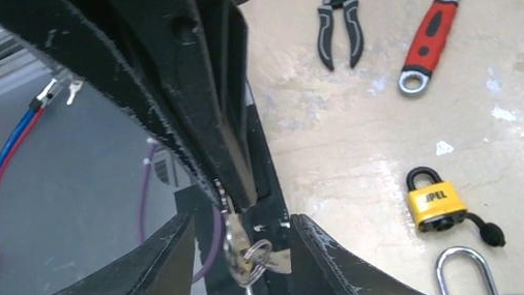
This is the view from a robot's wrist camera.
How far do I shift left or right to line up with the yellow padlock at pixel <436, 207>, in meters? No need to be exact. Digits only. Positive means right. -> 0.18
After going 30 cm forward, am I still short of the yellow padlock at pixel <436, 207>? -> No
